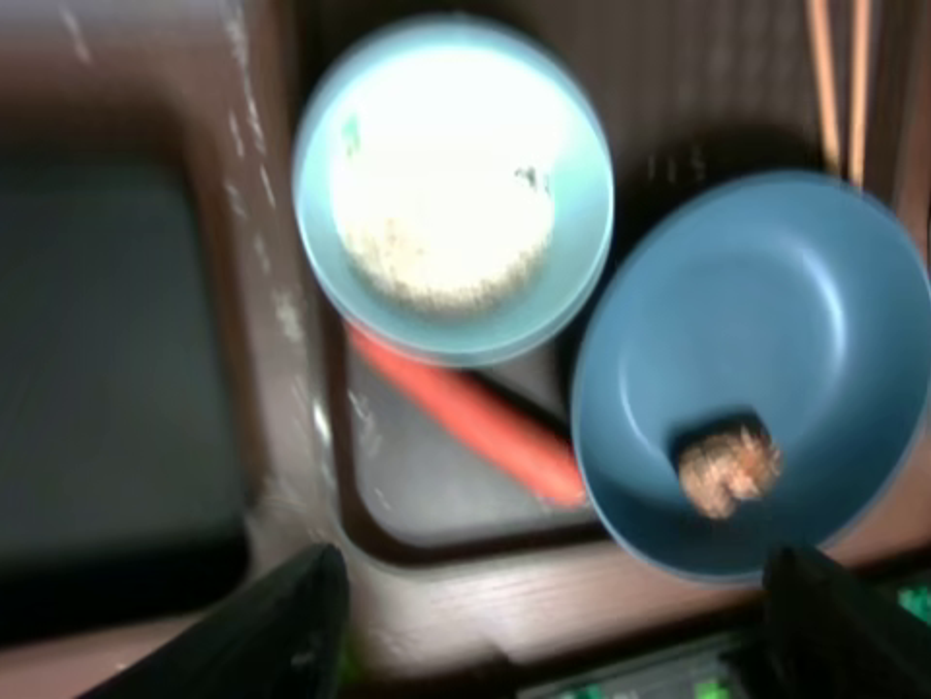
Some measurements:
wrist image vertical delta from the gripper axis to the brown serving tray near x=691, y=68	2.4 in up
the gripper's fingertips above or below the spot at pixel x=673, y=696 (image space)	above
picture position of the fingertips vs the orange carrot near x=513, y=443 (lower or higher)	lower
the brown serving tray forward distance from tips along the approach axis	10.0 in
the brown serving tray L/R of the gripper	right
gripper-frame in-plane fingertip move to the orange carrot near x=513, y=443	0.9 in left, 4.0 in down
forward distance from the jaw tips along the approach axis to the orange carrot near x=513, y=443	7.2 in
